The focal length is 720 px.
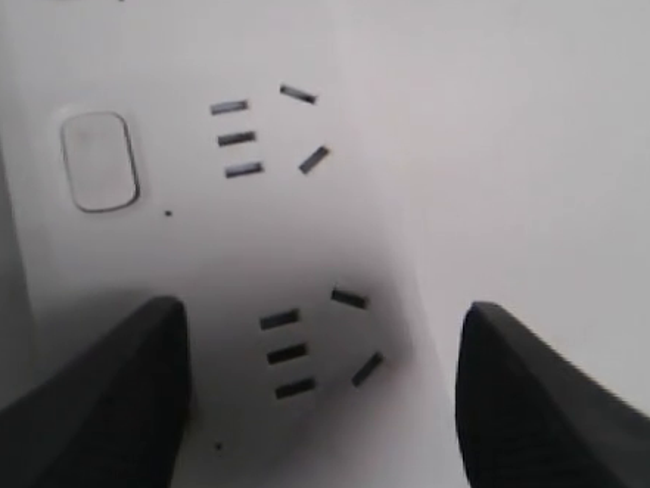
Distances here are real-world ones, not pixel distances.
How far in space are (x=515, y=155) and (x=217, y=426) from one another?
0.10m

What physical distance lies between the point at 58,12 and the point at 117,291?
0.05 metres

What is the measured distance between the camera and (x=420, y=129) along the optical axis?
17.1cm

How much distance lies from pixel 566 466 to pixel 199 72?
89mm

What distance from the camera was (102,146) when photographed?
4.89 inches

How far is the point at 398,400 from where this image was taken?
0.441 ft

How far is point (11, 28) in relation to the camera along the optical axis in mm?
122

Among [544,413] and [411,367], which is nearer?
[544,413]

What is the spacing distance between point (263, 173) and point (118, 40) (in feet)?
0.11

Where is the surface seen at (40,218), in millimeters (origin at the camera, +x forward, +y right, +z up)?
(121, -47, 4)

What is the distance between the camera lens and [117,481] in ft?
0.29

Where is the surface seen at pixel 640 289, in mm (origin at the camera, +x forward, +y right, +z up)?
(188, 80, -11)

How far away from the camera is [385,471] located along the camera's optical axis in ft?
0.43

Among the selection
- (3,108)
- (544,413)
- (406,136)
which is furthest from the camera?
(406,136)

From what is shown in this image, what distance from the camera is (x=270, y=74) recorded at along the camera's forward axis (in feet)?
0.44

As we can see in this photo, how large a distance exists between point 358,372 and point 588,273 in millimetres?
80

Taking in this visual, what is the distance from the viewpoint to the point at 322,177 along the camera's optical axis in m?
0.14

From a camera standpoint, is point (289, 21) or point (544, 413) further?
point (289, 21)

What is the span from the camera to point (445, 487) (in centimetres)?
13.6

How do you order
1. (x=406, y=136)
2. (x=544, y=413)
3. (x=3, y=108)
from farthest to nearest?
(x=406, y=136) → (x=3, y=108) → (x=544, y=413)

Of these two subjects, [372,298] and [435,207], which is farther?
[435,207]

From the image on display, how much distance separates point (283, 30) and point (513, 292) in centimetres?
8.5

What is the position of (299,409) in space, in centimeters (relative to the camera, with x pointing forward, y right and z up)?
(12.9, -0.4, -2.8)
